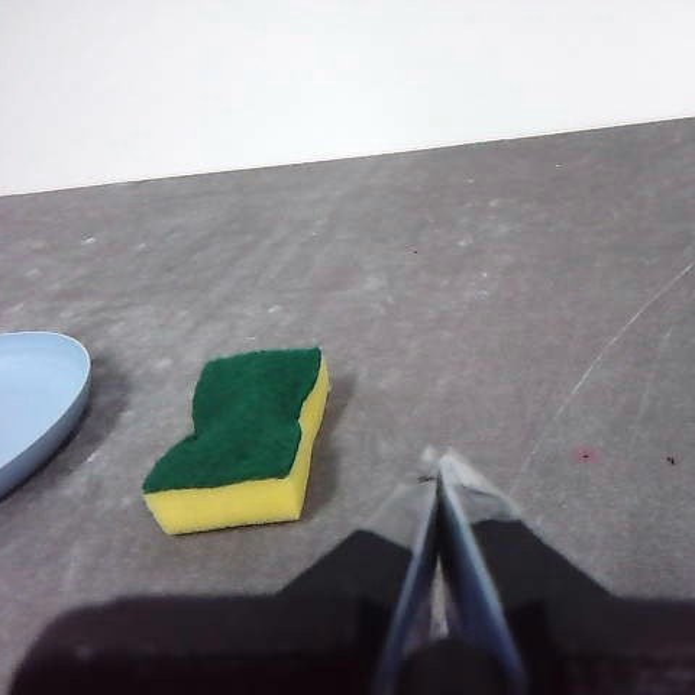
left or right for the sponge at (243,436)

left

How far forward, along the gripper's axis, is the sponge at (243,436) from the tips of the jaws in millimeters? Leave out the unit.

155

